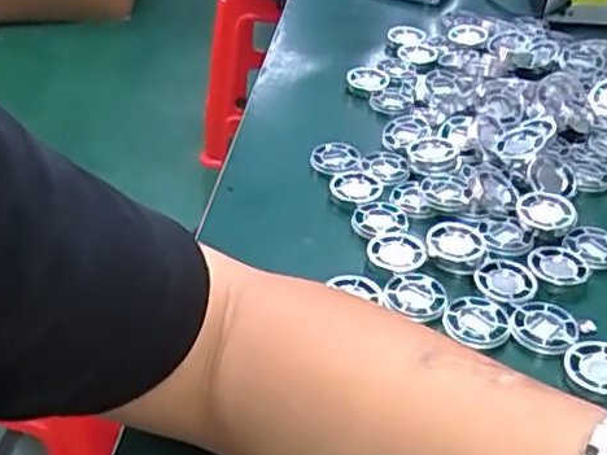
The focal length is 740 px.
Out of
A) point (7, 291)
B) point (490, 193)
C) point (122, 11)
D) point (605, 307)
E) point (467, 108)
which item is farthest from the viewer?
point (122, 11)

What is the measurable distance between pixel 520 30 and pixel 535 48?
0.052 metres

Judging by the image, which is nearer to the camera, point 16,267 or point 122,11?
point 16,267

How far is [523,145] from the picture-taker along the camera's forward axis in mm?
589

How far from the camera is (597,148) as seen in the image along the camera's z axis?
60.5 centimetres

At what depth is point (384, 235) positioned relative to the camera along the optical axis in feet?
1.696

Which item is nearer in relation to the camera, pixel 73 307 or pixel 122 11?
pixel 73 307

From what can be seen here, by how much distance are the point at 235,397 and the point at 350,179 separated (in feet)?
0.884

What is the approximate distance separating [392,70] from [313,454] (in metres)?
0.483

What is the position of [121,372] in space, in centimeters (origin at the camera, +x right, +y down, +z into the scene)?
(-7.3, 5.9, 29.4)

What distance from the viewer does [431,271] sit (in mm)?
491

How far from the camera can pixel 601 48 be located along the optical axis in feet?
2.425

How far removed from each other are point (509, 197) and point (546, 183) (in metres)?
0.044

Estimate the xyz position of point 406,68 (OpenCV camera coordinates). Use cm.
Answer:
(9.8, -15.2, 70.8)

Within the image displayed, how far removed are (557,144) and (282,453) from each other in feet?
1.296

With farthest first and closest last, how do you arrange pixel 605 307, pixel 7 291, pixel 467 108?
pixel 467 108
pixel 605 307
pixel 7 291

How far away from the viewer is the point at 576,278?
491 mm

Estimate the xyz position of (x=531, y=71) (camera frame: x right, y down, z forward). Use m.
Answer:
(0.211, -0.145, 0.699)

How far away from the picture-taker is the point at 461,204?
1.752 feet

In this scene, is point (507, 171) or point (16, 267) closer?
point (16, 267)

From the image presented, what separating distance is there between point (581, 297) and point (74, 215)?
33.9 centimetres

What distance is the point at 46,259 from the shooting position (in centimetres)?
26.2

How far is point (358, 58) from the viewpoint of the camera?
78.4 centimetres
